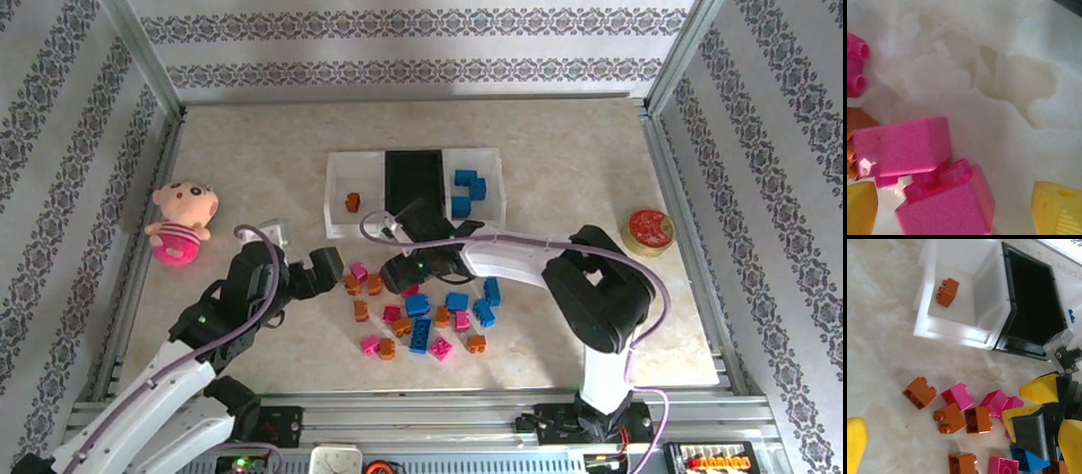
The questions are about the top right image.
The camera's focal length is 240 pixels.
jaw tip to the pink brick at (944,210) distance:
0.9 cm.
